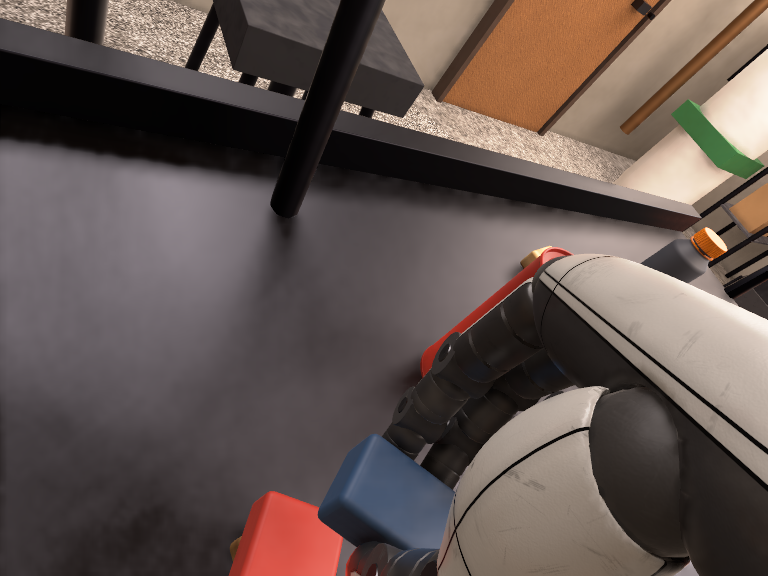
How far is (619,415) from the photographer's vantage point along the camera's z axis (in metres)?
0.094

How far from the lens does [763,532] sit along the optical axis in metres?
0.068

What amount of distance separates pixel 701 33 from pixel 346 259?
14.638ft

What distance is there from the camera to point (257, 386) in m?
0.355

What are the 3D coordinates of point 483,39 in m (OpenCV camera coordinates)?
(0.602, -1.502, 2.914)

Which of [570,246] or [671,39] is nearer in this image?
[570,246]

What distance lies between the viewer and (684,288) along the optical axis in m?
0.112

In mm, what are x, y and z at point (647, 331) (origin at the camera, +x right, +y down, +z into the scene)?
(56, 9, 103)

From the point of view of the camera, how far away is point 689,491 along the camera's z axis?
0.080m

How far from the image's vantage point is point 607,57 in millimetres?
3433

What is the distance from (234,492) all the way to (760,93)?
13.334ft

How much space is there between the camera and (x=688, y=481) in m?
0.080

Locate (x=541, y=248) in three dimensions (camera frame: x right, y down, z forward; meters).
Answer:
(0.213, -0.053, 0.653)

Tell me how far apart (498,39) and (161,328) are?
3.196m

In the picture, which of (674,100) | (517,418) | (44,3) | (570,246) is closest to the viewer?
(517,418)

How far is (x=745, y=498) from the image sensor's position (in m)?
0.071

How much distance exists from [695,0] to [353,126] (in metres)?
4.037

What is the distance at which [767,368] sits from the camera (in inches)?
3.13

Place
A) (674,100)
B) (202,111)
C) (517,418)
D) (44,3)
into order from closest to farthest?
(517,418) < (202,111) < (44,3) < (674,100)

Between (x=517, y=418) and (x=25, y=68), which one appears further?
(x=25, y=68)

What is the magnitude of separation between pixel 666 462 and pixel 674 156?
4.172 metres

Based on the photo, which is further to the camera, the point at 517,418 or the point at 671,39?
the point at 671,39

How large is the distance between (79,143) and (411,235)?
1.090 ft
